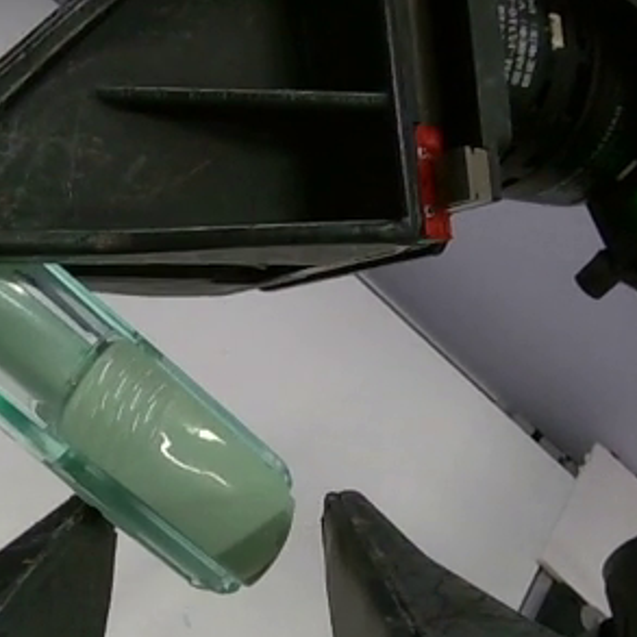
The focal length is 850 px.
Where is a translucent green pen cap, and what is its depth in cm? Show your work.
Location: (140, 442)
Edges: (13, 436), (118, 317)
Size in pixels = √((118 - 13)² + (436 - 317)²) = 159 px
True size ≈ 2.3 cm
Depth = focal length · true size / size in pixels = 850 · 2.3 / 159 = 12.3 cm
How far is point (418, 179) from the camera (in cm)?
14.2
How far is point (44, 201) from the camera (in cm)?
11.5
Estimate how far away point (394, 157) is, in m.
0.14
